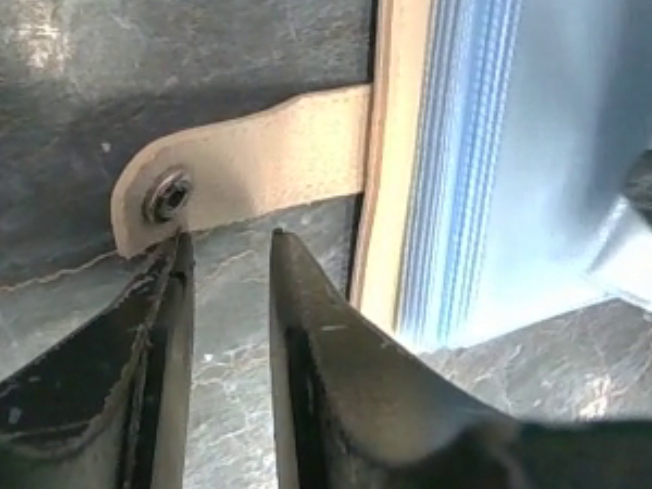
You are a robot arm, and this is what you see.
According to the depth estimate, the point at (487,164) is 18.0 cm from the camera.
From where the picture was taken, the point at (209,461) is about 17.6 cm away.
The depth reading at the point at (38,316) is 14.0 cm.
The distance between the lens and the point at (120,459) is 6.2 cm.
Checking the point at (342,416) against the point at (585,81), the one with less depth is the point at (342,416).
